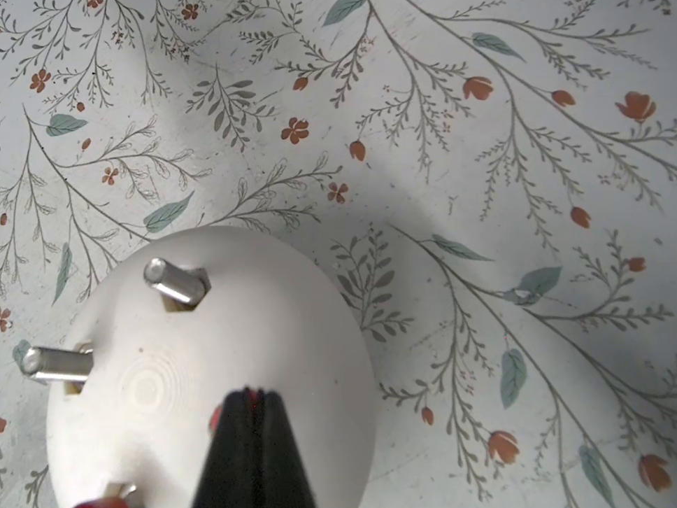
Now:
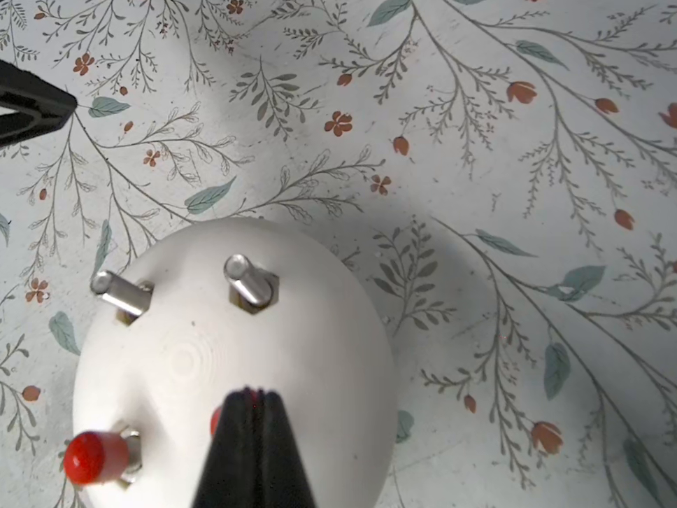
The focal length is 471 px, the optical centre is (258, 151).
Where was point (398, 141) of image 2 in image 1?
[355, 146]
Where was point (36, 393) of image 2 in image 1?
[1, 425]
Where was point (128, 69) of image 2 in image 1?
[84, 83]
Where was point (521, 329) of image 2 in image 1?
[478, 336]
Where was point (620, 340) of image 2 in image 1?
[575, 343]
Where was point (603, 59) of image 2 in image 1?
[559, 49]
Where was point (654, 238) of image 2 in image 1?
[611, 236]
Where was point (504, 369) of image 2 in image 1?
[461, 379]
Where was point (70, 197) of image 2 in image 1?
[31, 221]
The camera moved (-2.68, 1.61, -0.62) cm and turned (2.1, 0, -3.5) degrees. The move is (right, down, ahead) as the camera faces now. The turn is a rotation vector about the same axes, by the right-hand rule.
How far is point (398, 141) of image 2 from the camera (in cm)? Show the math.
Same point in image 1: (355, 146)
Lens distortion: small
Without the rotation = (355, 146) rotated by (-2.1, 0, 3.5) degrees = (355, 169)
Parallax in x = 355 − 398 = -43 px
Pixels from centre = 355 − 258 = 97 px
Depth = (focal length × move right − pixels from centre × move ahead) / parallax = (471 × (-2.68) − 97 × (-0.62)) / (-43) = (-1262.28 − (-60.14)) / (-43) = -1202.14 / (-43) = 28.0 cm
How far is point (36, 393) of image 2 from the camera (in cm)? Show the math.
Same point in image 1: (1, 425)
Lens distortion: small, but non-square pixels can throw off triangulation
Estimated depth ≈ 25.9 cm
